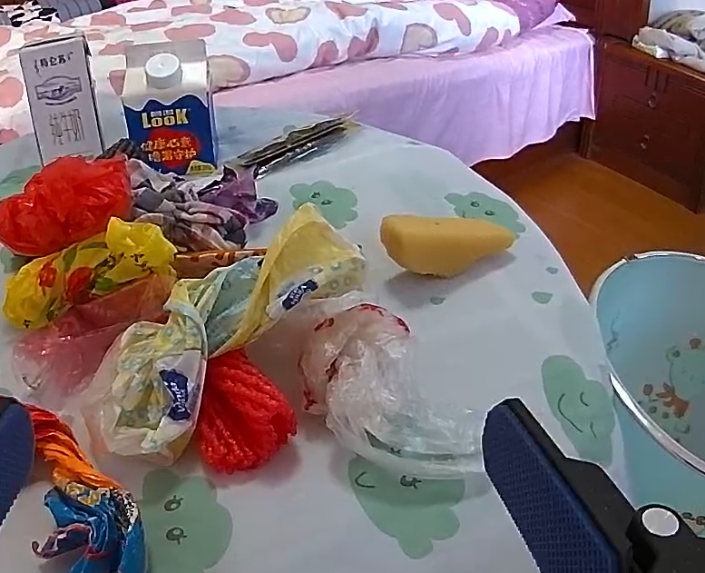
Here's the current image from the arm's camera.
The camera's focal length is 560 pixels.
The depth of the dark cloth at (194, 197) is 14 inches.
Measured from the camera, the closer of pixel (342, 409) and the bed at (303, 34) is pixel (342, 409).
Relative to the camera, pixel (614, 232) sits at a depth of 62 inches.
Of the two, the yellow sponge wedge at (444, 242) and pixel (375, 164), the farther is pixel (375, 164).
